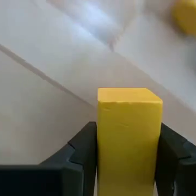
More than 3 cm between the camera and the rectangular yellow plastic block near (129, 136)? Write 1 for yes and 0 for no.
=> 1
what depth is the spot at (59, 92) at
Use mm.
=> 135 mm.
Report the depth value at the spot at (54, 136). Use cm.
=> 13.9 cm.
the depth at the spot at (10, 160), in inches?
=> 5.5 in.
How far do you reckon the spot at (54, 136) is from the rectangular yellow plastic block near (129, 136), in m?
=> 0.077 m.
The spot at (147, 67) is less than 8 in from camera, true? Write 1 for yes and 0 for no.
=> 1
